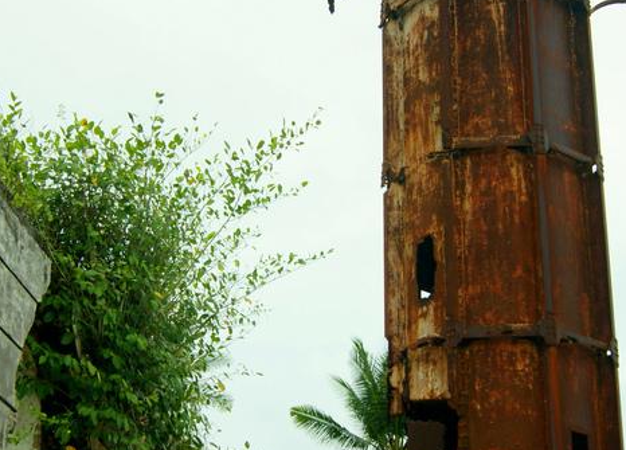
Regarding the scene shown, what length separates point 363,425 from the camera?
26.6 metres

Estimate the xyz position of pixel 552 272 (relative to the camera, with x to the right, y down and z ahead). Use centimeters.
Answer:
(181, 36, 963)

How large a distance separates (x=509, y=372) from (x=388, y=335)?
1208 mm

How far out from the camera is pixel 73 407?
8048 millimetres

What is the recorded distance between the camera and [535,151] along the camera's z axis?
9.87m

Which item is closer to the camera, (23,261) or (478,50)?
(23,261)

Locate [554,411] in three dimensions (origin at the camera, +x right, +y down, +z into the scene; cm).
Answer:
(174, 135, 917)

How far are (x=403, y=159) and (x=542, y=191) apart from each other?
1.23 m

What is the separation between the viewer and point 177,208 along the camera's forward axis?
8.92m

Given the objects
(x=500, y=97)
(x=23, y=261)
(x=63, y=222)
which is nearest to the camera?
(x=23, y=261)

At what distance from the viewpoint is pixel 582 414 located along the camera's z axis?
9441 mm

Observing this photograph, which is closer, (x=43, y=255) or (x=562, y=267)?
(x=43, y=255)

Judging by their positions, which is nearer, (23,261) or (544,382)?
(23,261)

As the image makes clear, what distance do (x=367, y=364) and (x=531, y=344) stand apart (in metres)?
17.9

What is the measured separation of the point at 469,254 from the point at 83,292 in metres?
3.20

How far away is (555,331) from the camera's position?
9.41 metres

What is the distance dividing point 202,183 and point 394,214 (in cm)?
198

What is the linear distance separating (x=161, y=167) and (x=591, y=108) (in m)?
3.87

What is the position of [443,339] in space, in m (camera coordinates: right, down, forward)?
(0.99, 0.87, 9.57)

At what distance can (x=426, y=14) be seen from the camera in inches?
416

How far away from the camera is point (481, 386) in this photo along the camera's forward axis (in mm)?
9337

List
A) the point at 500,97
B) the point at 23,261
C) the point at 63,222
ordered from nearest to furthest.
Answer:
the point at 23,261 → the point at 63,222 → the point at 500,97

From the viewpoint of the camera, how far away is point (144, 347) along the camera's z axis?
8.13 meters
